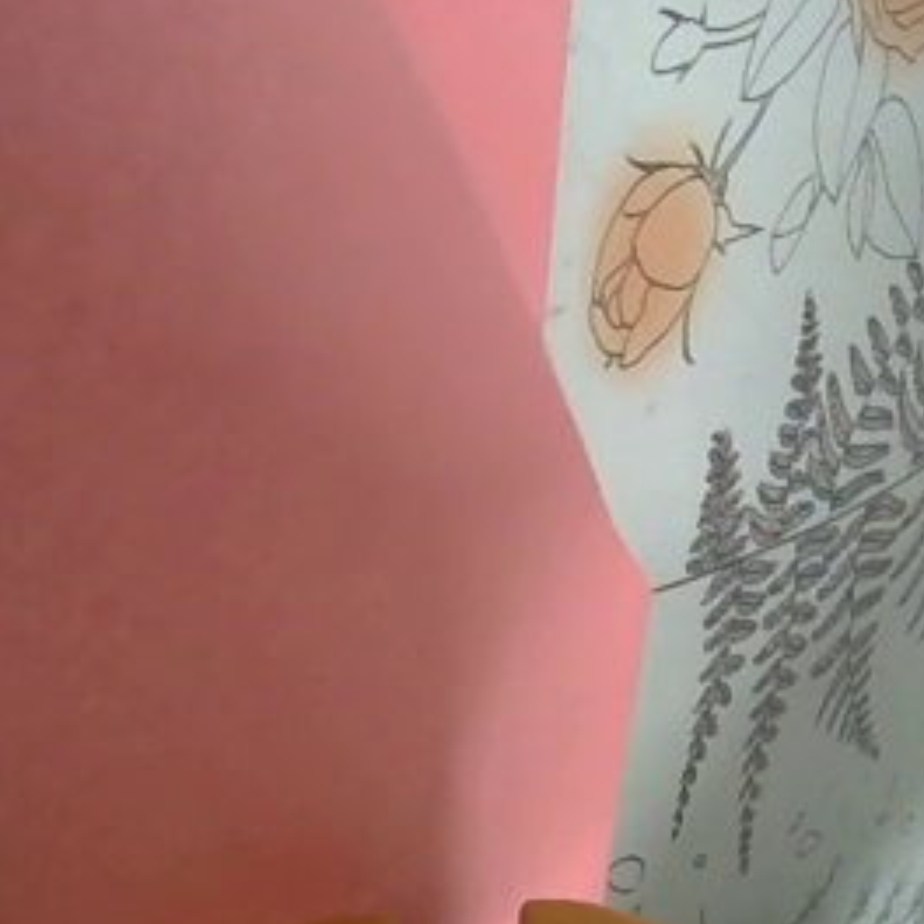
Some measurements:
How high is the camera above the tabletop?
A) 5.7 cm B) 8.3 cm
A
